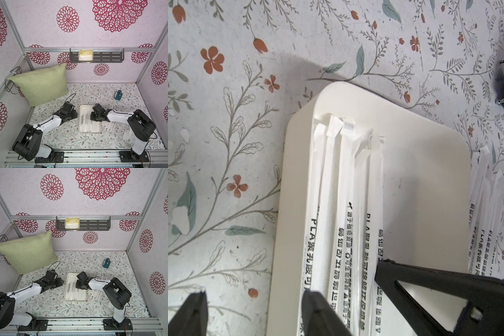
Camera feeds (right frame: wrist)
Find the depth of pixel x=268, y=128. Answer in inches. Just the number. 6.3
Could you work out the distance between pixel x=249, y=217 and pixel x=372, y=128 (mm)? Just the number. 126
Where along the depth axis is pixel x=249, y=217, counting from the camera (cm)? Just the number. 14.6
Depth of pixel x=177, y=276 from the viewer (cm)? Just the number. 11.3
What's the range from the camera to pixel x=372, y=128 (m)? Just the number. 0.216
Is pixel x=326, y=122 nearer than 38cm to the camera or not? Yep
